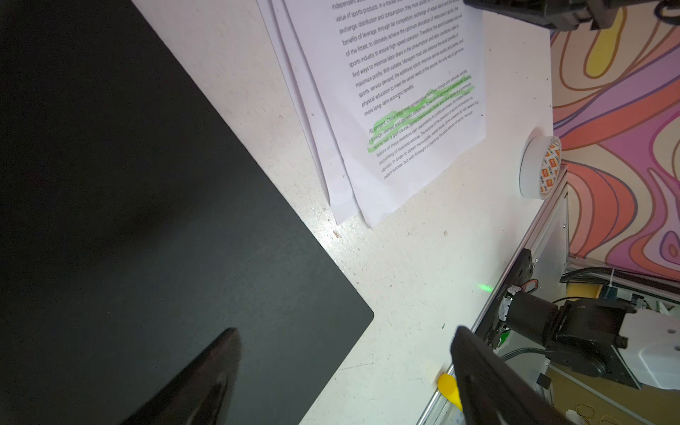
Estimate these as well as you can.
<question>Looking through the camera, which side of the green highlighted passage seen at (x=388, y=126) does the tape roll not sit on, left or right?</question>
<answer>left</answer>
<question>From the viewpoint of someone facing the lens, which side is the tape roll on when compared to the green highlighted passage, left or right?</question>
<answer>left</answer>
